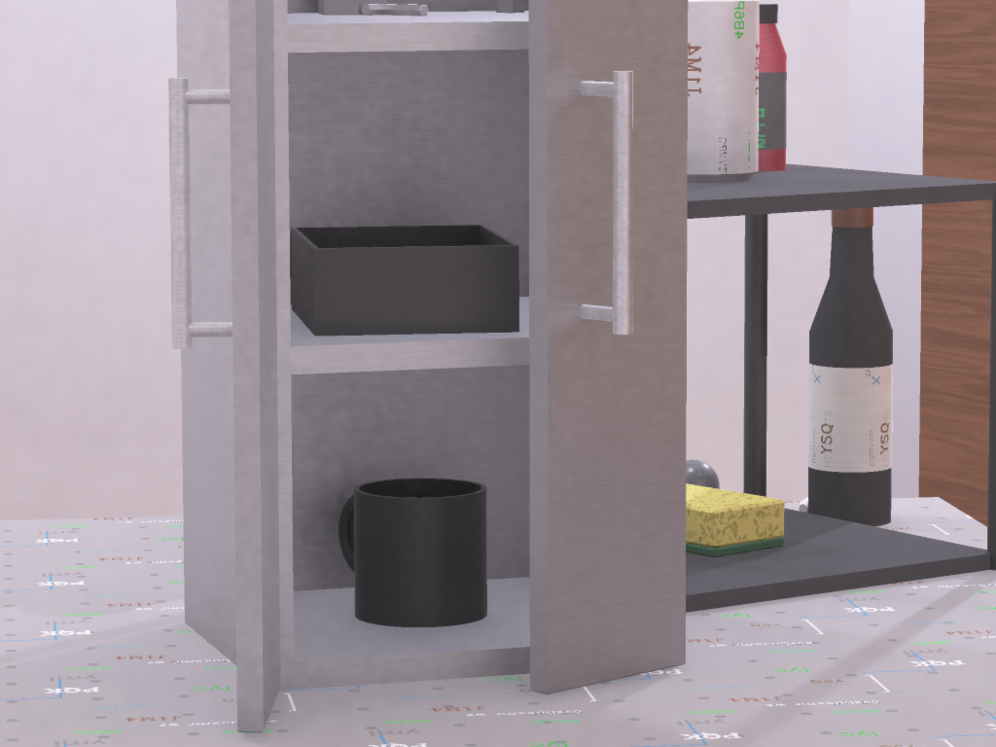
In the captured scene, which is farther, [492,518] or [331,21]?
[492,518]

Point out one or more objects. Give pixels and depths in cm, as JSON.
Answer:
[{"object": "mug", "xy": [417, 551], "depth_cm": 216.2}, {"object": "hex key", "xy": [394, 10], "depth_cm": 218.6}]

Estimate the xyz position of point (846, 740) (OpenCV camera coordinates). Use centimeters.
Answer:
(18.5, 19.5, 193.9)

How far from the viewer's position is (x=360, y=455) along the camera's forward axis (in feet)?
7.507

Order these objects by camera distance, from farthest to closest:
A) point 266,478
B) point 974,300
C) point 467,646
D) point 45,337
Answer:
1. point 974,300
2. point 45,337
3. point 467,646
4. point 266,478

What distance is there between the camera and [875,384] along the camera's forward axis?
260.1cm

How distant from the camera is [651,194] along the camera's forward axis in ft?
6.790

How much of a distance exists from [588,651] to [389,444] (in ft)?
0.919

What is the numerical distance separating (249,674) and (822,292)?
1226 mm

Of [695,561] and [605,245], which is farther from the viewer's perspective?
[695,561]

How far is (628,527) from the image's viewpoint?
2081 mm

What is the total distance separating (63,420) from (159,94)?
280 millimetres

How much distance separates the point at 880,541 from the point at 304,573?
1.419 feet

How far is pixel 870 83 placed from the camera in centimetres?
456.1

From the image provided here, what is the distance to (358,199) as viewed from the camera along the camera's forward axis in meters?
2.268

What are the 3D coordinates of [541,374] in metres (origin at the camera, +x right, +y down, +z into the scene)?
(0.024, 0.001, 2.026)

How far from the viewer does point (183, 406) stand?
2.246m

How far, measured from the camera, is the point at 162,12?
2.977 m
